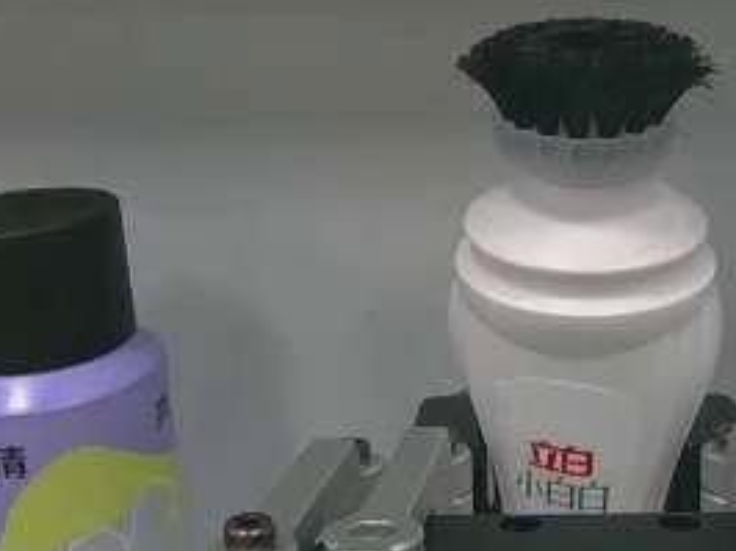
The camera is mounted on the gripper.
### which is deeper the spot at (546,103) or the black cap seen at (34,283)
black cap seen at (34,283)

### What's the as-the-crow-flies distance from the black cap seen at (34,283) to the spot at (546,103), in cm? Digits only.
10

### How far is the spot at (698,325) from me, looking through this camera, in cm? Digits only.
17

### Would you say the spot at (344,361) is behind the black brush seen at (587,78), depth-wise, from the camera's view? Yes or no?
Yes

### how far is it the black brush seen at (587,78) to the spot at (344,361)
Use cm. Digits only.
13

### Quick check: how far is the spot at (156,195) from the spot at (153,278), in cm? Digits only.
2

